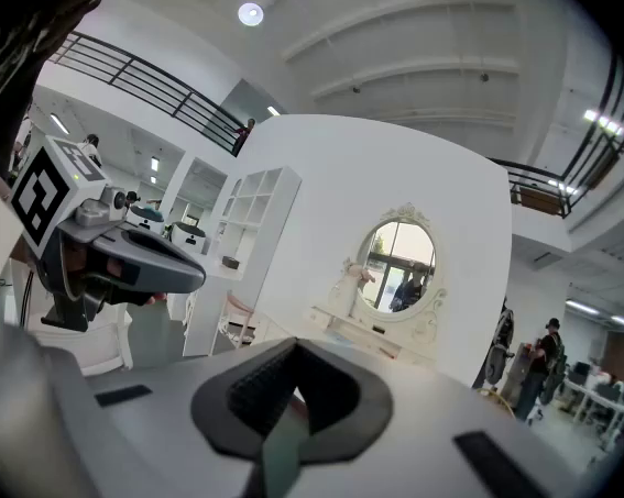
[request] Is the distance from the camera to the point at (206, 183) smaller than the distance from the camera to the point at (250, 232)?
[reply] no
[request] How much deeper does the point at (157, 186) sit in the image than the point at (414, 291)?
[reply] Around 2.28 m, I think.
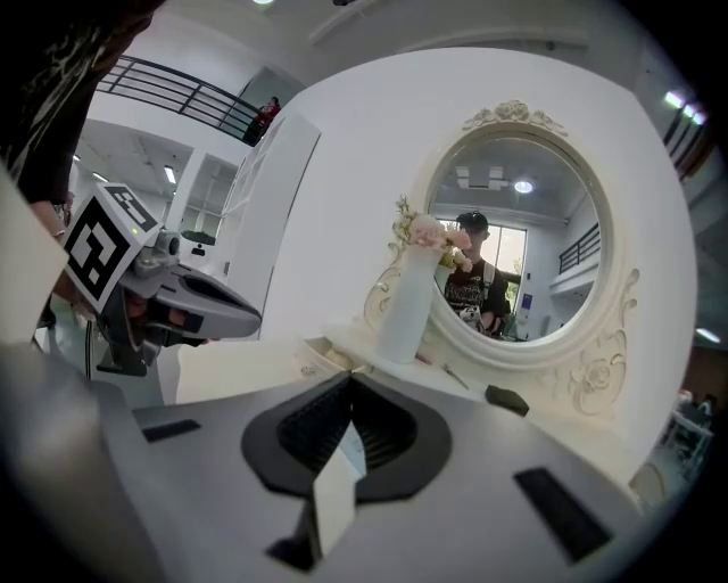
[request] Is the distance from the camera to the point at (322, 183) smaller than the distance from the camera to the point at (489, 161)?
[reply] no
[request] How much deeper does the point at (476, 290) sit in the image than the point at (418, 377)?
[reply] Around 0.07 m, I think.
